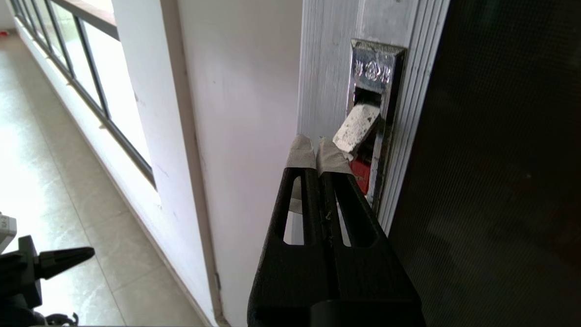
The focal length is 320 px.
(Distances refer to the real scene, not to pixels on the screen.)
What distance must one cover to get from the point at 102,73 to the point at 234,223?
5.767 feet

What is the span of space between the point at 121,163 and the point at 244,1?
1.851m

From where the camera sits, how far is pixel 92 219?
2.157 meters

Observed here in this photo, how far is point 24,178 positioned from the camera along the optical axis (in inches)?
100.14

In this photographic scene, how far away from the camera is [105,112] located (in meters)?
2.280

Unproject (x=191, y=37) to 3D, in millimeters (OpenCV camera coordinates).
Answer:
(-205, -259, 645)

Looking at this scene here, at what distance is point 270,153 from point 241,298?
687 mm

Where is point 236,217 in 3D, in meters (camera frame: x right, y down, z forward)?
(-0.141, 0.140, 0.822)

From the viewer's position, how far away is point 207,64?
2.082 feet

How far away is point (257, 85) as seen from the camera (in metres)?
0.535

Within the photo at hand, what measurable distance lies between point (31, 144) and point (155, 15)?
3.217m

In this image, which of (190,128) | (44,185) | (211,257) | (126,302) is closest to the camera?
(190,128)

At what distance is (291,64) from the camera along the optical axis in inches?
18.07

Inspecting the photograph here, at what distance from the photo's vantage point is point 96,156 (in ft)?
9.148

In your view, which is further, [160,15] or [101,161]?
[101,161]

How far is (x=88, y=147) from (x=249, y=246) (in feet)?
9.178

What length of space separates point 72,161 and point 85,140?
374 mm

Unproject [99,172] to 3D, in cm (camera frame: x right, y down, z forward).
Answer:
(-158.2, 7.5, 259.2)

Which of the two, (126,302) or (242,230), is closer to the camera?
(242,230)

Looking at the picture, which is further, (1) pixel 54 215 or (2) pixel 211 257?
(1) pixel 54 215

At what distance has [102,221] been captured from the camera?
2.140 metres

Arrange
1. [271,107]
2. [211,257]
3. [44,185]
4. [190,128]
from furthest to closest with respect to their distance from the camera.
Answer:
[44,185]
[211,257]
[190,128]
[271,107]

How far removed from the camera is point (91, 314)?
1596 millimetres
